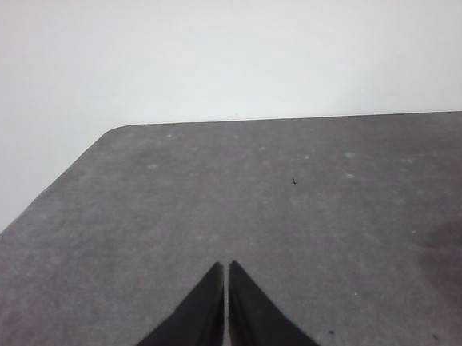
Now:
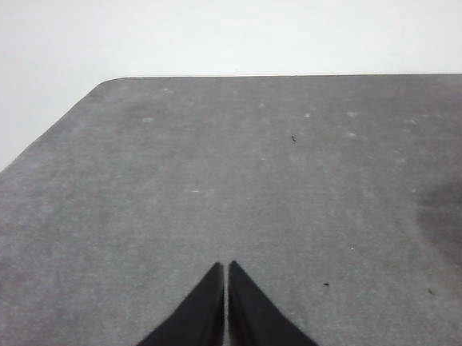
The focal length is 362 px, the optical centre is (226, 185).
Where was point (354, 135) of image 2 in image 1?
[353, 176]
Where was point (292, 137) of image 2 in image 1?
[292, 179]
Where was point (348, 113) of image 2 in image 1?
[346, 154]
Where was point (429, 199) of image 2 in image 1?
[430, 240]
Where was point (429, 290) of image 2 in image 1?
[434, 335]
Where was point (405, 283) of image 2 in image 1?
[410, 328]
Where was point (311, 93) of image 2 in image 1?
[309, 135]
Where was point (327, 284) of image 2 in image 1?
[332, 332]
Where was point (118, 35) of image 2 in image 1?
[124, 86]
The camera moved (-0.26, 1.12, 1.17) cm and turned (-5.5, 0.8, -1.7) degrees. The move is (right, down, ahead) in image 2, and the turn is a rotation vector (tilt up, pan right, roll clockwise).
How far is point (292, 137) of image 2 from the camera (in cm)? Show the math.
Same point in image 1: (292, 179)
Lens distortion: small
With the camera's turn undone = (292, 179) rotated by (5.5, -0.8, 1.7) degrees = (288, 146)
Parallax in y = 146 - 137 = 9 px, too small to triangulate
Depth by eye: about 47.9 cm
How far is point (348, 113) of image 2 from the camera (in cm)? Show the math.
Same point in image 1: (346, 154)
Lens distortion: small
With the camera's turn undone = (346, 154) rotated by (5.5, -0.8, 1.7) degrees = (343, 122)
Parallax in y = 122 - 113 = 9 px, too small to triangulate
Depth by eye: about 54.2 cm
